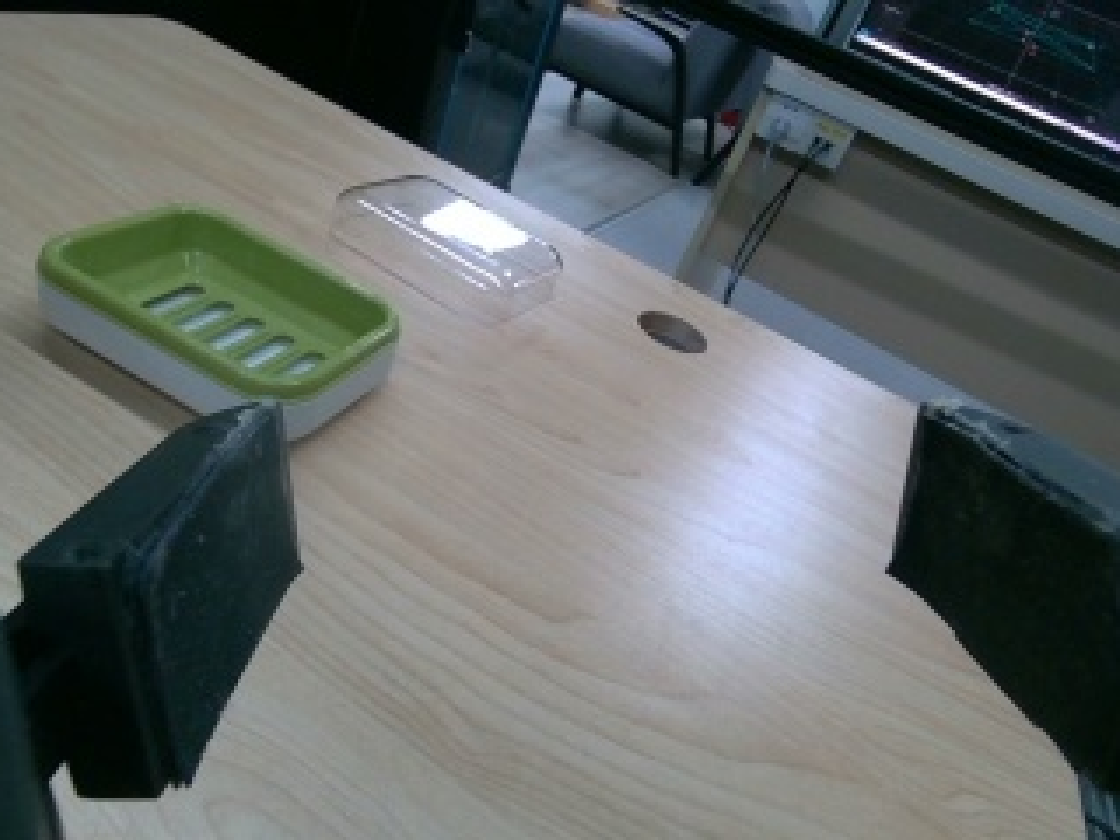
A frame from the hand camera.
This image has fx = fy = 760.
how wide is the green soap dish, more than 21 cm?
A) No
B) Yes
A
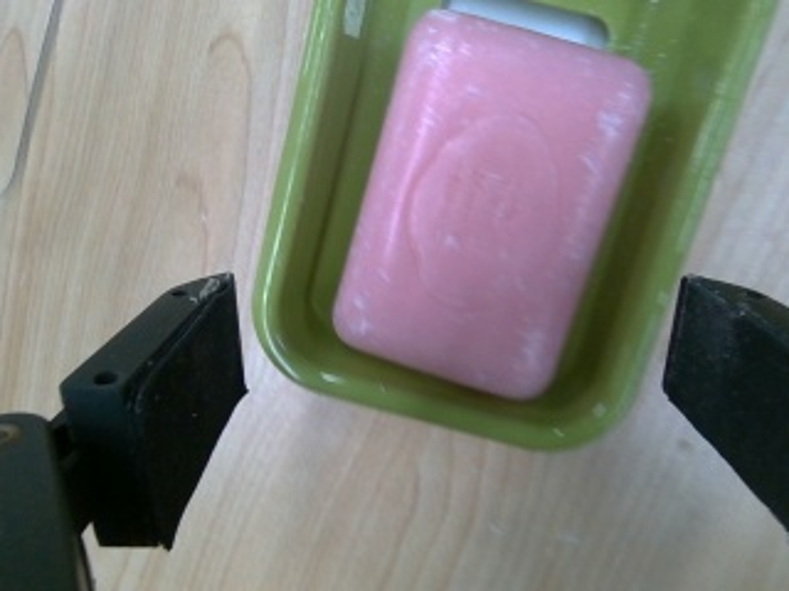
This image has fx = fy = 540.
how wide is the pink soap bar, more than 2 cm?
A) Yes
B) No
A
